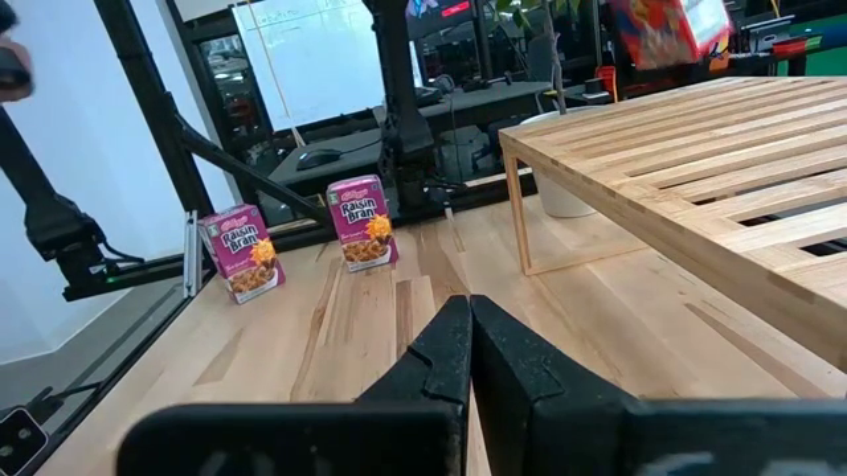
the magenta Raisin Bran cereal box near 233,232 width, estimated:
7.7 cm
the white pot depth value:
63.2 cm
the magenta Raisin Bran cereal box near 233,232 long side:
12.6 cm
